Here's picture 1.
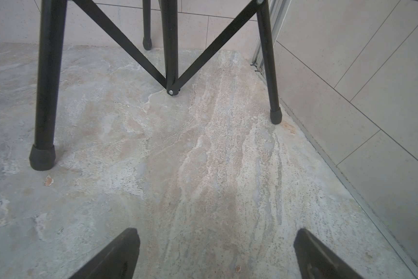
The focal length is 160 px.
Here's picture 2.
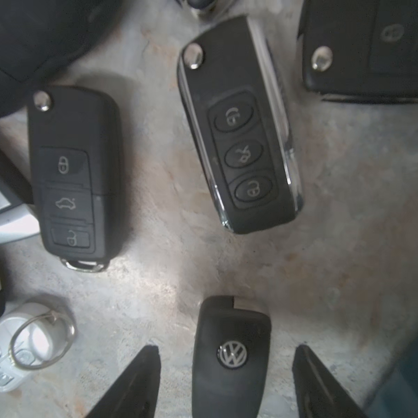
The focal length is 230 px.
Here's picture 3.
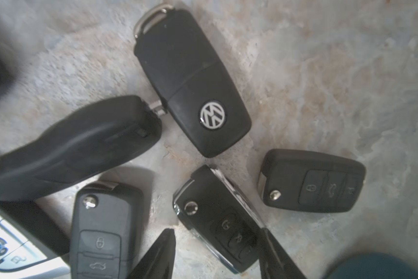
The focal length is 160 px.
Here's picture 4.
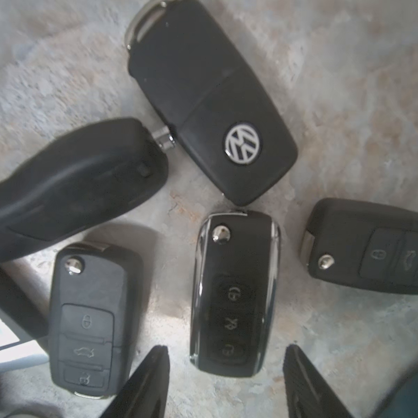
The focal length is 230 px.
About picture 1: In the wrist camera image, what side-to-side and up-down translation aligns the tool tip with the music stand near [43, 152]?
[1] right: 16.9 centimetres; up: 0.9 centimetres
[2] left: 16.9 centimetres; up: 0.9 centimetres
2
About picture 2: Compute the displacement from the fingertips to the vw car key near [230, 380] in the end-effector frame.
Right: 0.3 centimetres; down: 1.7 centimetres; forward: 0.1 centimetres
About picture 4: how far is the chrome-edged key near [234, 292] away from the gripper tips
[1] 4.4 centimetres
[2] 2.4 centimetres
2
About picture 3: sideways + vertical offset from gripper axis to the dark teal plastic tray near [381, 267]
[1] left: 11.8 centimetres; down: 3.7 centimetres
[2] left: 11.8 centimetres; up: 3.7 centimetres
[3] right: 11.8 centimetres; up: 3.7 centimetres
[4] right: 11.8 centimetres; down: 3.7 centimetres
4
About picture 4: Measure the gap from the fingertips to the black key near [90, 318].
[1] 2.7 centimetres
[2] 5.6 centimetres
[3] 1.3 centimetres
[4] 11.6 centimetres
2
